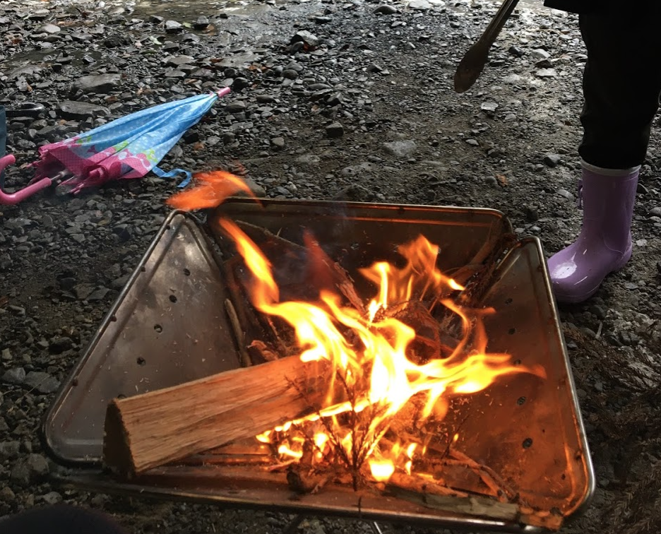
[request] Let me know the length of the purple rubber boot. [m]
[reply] 0.21 meters
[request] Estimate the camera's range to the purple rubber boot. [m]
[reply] 1.33 meters
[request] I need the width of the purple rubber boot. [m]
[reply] 0.08 meters
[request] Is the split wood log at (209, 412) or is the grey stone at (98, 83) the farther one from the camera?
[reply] the grey stone
